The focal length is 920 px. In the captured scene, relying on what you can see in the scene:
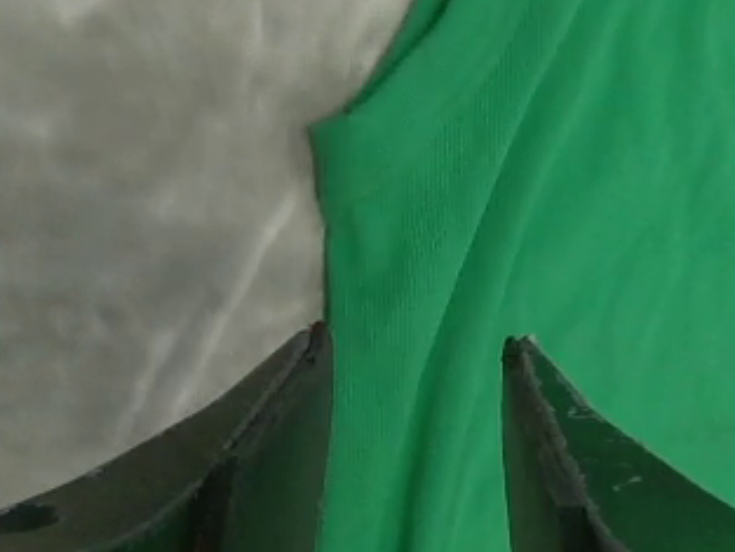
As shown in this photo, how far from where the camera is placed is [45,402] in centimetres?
24.0

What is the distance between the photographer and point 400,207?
28.1 centimetres

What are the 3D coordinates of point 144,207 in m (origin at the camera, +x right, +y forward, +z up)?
(-0.056, 0.240, 0.018)

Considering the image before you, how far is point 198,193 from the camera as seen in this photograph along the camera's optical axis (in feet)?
0.809

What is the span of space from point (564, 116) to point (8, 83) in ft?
0.577

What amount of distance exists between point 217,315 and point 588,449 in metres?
0.176

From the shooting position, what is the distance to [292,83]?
25.2 cm

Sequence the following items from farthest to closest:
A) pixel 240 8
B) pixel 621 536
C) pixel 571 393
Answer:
1. pixel 240 8
2. pixel 571 393
3. pixel 621 536

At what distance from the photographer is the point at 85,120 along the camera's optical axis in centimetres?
22.6

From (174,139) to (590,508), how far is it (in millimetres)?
183

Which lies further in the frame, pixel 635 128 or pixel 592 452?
pixel 635 128

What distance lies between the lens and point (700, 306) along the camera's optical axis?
38.0 centimetres

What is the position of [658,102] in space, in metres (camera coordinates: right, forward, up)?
(0.108, 0.332, 0.065)

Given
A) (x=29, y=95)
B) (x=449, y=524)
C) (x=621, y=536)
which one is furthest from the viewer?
(x=449, y=524)

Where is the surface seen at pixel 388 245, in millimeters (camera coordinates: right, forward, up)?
(7, 282, 9)

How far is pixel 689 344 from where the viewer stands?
382mm

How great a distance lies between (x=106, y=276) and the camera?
24.0 cm

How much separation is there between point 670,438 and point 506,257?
0.145 m

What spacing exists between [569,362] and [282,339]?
122 mm

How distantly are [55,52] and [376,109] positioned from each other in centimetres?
9.0

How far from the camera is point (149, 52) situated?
0.230 metres

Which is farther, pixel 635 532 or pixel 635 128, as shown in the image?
pixel 635 128

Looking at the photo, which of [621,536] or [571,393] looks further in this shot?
[571,393]
